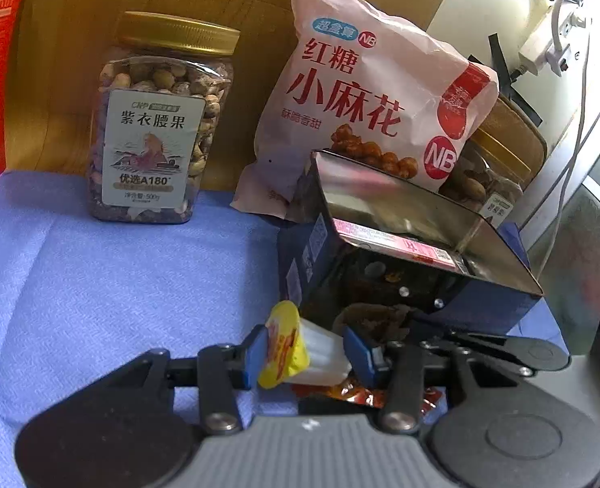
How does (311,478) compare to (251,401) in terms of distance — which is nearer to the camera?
(311,478)

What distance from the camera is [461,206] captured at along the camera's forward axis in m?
0.28

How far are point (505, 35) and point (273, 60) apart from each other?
309 millimetres

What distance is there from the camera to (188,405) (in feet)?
0.39

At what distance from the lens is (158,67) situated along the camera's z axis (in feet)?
0.49

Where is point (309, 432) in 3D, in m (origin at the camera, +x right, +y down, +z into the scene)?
(0.002, 0.040, 0.056)

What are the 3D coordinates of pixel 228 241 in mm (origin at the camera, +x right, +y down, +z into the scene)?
(-57, -2, 237)

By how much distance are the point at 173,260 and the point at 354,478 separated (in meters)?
0.19

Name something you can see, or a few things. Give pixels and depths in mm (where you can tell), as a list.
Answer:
- blue-clothed desk [100, 274]: 160 mm
- metal tin [416, 241]
- jelly cup [298, 347]: 132 mm
- wooden panel [262, 6]: 200 mm
- power strip [546, 47]
- white wall [489, 6]

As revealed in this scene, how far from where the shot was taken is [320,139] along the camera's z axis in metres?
0.24

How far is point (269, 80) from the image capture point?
24.4 centimetres

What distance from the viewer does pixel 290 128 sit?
23.8cm

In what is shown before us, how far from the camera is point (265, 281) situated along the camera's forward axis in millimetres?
218

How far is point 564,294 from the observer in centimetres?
40.5

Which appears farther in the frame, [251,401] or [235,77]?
[235,77]

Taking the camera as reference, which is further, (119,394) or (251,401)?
(251,401)

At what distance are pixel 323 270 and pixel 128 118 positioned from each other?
5.97 inches

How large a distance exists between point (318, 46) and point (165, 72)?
0.12 m
